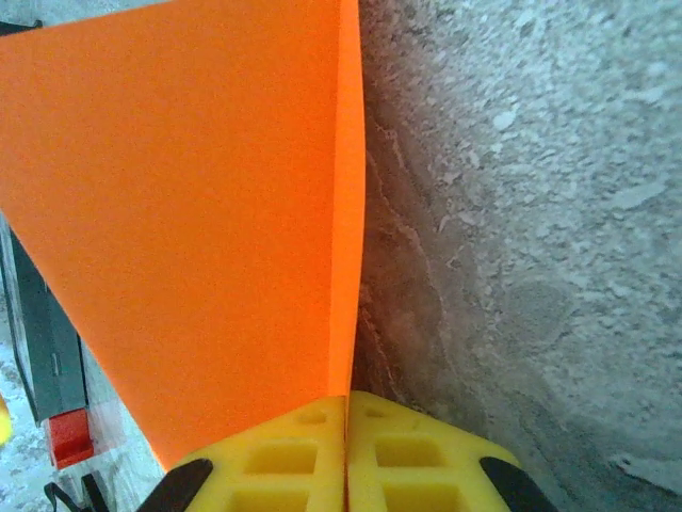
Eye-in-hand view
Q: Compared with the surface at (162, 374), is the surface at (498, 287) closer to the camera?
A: yes
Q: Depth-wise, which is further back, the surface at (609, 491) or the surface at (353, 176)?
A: the surface at (353, 176)
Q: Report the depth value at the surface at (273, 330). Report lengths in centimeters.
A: around 10.8 centimeters
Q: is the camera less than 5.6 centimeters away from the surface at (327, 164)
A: no
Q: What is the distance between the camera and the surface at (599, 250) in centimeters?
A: around 6.1 centimeters
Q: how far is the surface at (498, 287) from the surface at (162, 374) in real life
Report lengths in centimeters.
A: around 9.3 centimeters
